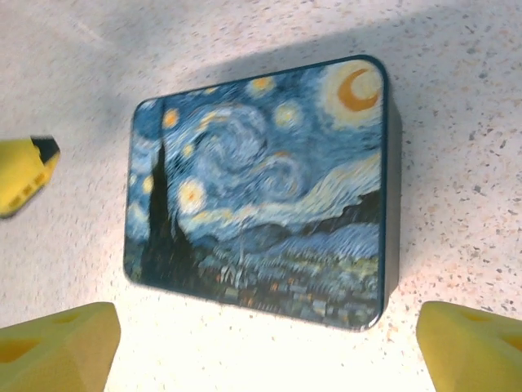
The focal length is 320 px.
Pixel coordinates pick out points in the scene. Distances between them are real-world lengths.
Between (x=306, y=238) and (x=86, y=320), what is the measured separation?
10.3 cm

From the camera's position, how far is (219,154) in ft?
0.613

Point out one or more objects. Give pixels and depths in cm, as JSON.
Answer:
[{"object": "box", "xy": [261, 184], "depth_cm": 17.2}]

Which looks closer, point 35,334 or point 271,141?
point 35,334

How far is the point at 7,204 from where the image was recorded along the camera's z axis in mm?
227

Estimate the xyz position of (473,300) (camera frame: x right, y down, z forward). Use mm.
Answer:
(123, 59, 183)

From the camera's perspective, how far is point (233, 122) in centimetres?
18.3

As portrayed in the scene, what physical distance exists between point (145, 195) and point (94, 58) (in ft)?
0.895

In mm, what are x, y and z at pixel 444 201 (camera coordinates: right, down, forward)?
(111, 1, 194)

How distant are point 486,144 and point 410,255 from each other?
79 millimetres

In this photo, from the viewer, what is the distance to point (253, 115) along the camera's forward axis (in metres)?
0.177

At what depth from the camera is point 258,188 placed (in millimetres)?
173

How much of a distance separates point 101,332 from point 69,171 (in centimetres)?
37.8

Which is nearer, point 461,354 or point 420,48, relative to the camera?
point 461,354

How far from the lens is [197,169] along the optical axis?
195 millimetres

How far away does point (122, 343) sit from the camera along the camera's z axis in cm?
32.8

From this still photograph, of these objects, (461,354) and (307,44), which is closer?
(461,354)

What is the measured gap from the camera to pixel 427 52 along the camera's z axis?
20.5 cm
